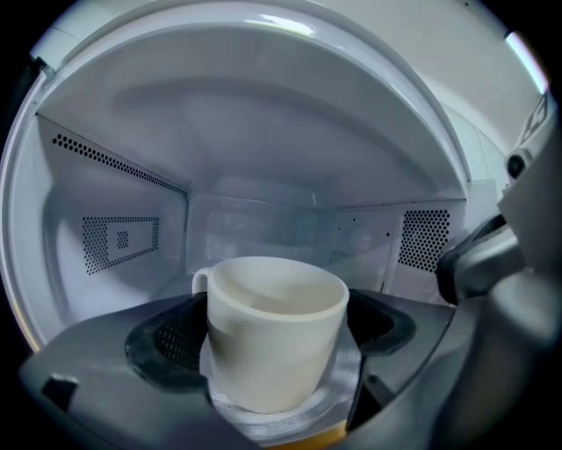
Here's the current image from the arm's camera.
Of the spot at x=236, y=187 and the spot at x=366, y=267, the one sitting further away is the spot at x=236, y=187.
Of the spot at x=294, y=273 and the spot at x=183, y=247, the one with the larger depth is the spot at x=183, y=247.
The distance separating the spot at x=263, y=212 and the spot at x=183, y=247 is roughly 187 millimeters.
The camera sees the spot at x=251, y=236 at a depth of 282 millimeters.
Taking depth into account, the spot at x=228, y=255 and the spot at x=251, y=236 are 65 millimeters apart.
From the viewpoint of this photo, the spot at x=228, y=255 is 274 millimeters away.
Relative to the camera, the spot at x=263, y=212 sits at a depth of 284 millimeters.
